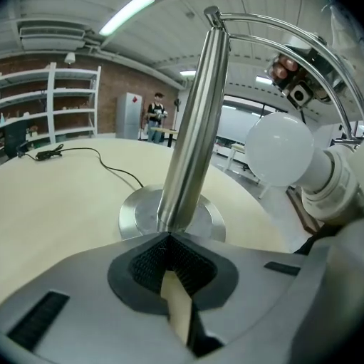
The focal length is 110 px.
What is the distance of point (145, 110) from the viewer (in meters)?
3.38

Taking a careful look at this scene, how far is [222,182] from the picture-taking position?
12.67 inches

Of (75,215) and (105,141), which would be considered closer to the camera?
(75,215)

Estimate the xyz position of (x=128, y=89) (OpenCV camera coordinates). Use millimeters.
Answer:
(-1583, -2903, 2437)

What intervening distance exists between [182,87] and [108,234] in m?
5.59

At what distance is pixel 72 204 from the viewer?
0.404 feet

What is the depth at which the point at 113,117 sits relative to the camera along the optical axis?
2.54 meters

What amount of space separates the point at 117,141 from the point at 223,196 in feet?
1.91

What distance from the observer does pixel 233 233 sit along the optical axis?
0.537 ft

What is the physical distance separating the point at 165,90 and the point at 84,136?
3.62m

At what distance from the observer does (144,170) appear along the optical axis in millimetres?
281

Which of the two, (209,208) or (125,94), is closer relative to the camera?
(209,208)

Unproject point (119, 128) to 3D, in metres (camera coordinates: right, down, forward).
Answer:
(-1.819, -1.593, 2.637)

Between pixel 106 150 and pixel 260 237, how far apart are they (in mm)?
542

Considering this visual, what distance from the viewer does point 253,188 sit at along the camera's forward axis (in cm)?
227.6

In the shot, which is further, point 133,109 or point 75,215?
point 133,109

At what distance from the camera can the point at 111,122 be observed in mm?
2581

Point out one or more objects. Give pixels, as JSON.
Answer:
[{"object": "white bulb", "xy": [279, 149]}]
